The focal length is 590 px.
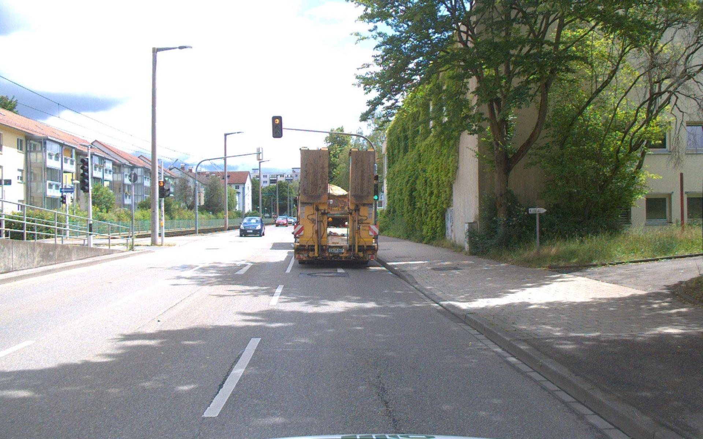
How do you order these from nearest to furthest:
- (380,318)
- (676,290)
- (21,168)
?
(380,318)
(676,290)
(21,168)

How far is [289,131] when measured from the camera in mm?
29909

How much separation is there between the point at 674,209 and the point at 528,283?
38.2ft

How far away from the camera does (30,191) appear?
54.1m

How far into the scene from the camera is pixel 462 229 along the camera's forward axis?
2385cm

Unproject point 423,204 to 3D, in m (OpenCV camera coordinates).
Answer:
(3.37, -0.55, 30.25)

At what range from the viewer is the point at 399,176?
138ft

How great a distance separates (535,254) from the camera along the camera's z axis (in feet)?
53.4

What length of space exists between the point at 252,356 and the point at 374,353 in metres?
1.40

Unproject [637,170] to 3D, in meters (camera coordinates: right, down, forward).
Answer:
(8.73, -1.35, 18.41)

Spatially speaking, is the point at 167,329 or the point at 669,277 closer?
the point at 167,329

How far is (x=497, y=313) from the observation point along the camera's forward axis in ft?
29.5

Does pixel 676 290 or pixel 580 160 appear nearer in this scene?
pixel 676 290

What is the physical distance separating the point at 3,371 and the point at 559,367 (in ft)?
17.8

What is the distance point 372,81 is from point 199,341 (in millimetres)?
13920

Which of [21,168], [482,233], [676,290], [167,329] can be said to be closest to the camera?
[167,329]

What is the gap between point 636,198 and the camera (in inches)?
828

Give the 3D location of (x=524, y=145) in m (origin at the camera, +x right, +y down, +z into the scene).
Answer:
(5.38, -2.17, 19.08)

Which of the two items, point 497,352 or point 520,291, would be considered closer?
point 497,352

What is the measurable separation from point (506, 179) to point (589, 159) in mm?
3545

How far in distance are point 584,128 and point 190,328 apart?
47.9 feet

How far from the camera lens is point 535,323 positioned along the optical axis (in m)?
8.13

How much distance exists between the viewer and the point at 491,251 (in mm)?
19063
